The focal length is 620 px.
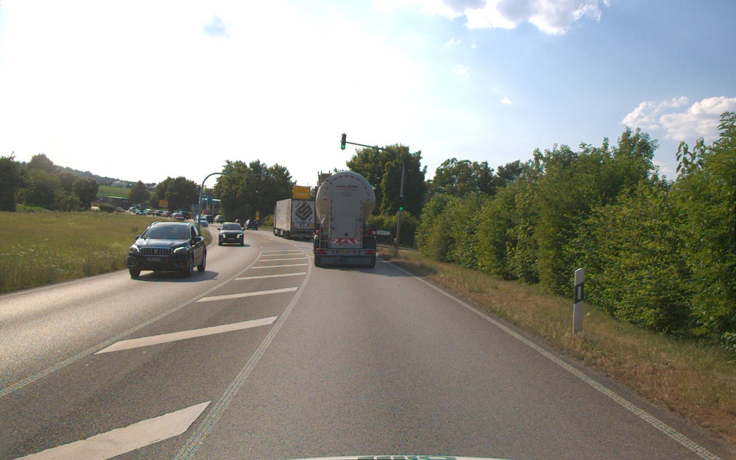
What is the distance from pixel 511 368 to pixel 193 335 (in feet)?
14.6

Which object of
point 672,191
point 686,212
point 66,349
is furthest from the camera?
point 672,191

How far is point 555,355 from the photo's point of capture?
7763 mm

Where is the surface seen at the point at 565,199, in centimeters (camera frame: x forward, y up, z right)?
(1471, 60, 455)

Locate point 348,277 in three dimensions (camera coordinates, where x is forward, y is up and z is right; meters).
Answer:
(19.98, -1.57, -0.84)

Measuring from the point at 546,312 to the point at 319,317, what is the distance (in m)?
4.18

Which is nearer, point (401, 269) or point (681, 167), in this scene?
point (681, 167)

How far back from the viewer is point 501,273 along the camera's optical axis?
21.4 meters

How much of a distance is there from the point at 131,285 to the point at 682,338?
12571mm

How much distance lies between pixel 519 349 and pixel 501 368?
127cm

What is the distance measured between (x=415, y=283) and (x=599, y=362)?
1101 cm

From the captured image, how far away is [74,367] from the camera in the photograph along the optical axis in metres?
6.63

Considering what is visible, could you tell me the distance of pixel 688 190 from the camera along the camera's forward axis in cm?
847

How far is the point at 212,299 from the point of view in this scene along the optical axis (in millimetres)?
13009

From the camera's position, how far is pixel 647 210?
1132cm

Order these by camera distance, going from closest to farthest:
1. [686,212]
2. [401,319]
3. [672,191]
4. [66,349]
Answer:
[66,349] → [686,212] → [672,191] → [401,319]

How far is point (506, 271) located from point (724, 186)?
43.8 feet

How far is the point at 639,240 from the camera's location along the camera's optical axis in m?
11.0

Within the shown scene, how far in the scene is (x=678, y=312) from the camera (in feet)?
33.1

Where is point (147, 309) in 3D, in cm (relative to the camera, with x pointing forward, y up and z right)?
(1131, -145, -414)

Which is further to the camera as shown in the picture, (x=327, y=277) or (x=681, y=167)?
(x=327, y=277)

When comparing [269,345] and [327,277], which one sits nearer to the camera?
[269,345]

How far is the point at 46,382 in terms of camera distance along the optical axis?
6051 millimetres
